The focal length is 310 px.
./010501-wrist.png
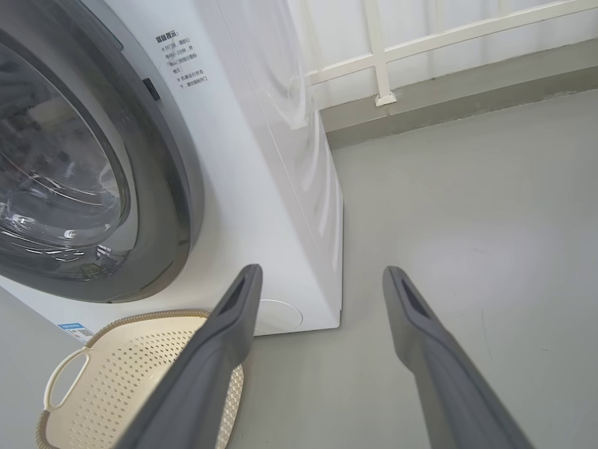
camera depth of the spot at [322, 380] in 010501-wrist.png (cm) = 46.8
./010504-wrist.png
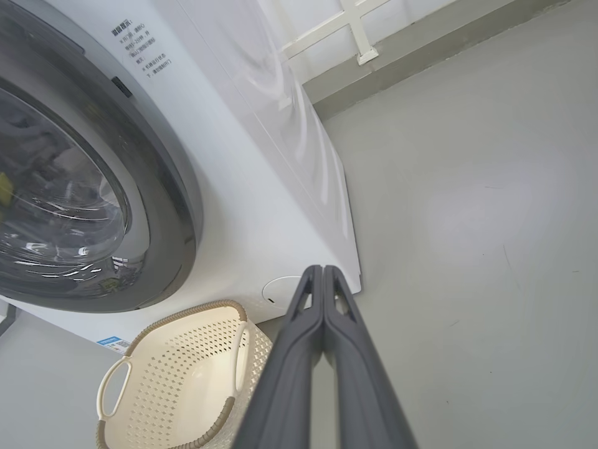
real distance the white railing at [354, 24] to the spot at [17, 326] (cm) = 168.6
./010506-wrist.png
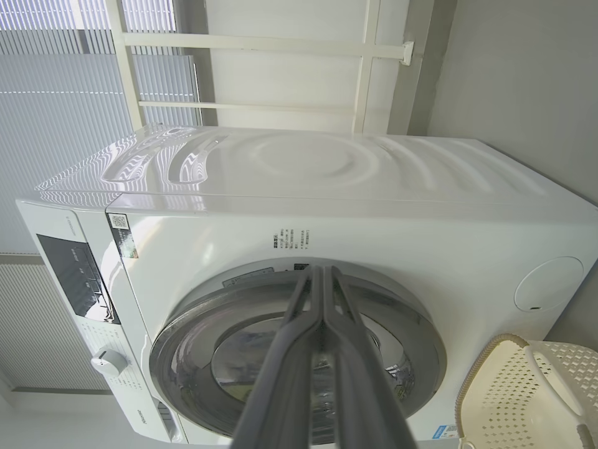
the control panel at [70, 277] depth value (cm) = 42.0
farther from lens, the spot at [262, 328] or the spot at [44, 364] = spot at [44, 364]
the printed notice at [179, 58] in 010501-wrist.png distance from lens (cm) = 26.4
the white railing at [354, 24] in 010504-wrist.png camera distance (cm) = 87.5
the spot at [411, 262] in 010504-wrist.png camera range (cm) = 51.0
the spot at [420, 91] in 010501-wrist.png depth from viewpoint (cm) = 99.6
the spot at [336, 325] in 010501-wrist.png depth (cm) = 50.0
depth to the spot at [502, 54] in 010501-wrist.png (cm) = 94.1
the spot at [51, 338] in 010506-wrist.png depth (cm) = 165.7
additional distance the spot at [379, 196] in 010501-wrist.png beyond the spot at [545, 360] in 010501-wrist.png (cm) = 40.7
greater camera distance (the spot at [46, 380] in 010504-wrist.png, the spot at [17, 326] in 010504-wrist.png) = spot at [17, 326] in 010504-wrist.png
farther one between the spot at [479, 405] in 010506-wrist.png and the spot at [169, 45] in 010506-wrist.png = spot at [169, 45] in 010506-wrist.png
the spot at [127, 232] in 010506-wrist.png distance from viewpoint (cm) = 37.5
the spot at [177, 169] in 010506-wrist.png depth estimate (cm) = 46.2
